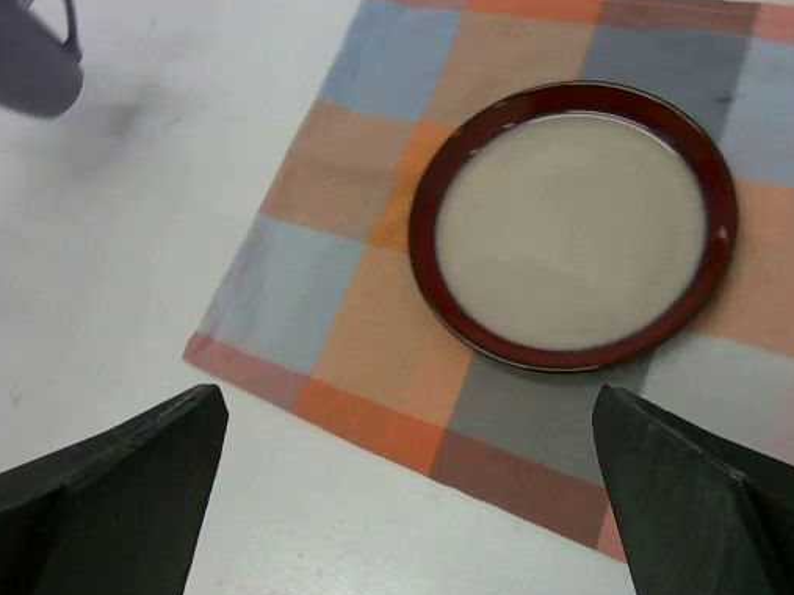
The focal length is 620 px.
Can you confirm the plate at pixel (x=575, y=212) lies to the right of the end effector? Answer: Yep.
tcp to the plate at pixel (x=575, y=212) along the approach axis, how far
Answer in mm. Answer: 234 millimetres.
